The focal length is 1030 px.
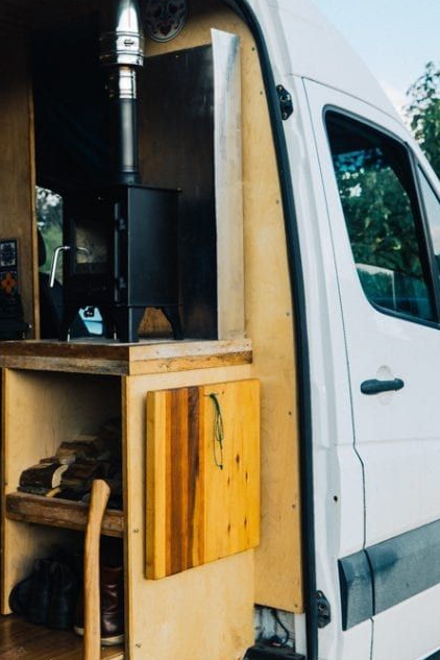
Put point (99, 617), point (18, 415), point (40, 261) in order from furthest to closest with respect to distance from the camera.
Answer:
point (40, 261)
point (18, 415)
point (99, 617)

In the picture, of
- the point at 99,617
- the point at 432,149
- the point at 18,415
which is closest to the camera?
the point at 99,617

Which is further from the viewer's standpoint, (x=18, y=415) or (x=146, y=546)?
(x=18, y=415)

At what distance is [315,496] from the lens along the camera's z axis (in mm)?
3102

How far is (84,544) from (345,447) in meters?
0.81

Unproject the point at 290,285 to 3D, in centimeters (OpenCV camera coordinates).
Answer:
(22, -14, 316)

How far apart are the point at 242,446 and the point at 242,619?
0.56m

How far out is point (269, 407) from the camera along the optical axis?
3.29 metres

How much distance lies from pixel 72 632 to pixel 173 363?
90 centimetres

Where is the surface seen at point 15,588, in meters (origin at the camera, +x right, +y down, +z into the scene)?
(-0.67, 0.85, 3.45)

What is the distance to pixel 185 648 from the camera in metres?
3.12

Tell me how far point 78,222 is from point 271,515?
1.16 metres

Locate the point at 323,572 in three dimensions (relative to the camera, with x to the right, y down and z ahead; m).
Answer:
(0.30, 0.71, 3.07)

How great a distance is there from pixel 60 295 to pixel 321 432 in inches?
76.8

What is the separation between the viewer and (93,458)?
3483mm

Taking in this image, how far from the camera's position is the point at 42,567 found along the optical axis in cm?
338

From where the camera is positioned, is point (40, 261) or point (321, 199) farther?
point (40, 261)

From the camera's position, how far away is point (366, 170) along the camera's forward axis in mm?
3538

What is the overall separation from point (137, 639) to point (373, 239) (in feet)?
4.86

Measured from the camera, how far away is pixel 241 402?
3190 mm

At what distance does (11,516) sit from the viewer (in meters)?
3.47

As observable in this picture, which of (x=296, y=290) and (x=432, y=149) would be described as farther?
(x=432, y=149)

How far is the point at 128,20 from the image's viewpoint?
3420mm
